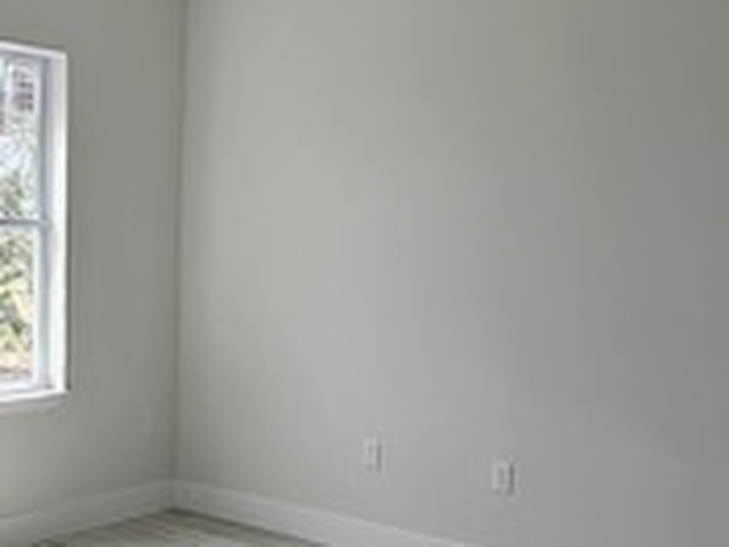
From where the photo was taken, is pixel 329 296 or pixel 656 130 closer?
pixel 656 130

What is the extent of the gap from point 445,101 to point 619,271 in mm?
970

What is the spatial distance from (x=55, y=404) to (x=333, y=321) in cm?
128

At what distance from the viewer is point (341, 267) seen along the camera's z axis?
15.9 feet

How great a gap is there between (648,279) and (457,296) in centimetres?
75

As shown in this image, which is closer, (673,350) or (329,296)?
(673,350)

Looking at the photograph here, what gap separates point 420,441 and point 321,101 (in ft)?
5.01

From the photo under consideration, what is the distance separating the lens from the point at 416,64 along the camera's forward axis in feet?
15.1

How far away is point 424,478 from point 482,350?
602 millimetres

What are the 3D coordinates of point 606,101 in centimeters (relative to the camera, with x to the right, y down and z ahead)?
(83, -61, 421)

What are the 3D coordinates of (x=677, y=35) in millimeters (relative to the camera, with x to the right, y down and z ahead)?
(1028, -813, 4067)

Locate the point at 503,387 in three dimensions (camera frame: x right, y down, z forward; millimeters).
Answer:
(503, 450, 4443)

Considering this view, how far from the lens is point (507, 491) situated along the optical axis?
14.5 ft

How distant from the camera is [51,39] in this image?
456 centimetres

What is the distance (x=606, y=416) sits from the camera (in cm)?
422

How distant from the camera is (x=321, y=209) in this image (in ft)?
16.1

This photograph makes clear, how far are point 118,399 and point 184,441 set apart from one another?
19.0 inches

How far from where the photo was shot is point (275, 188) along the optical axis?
502 centimetres

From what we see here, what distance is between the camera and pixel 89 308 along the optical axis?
4842mm

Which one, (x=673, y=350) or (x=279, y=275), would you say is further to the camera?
(x=279, y=275)

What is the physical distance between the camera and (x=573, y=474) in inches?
168
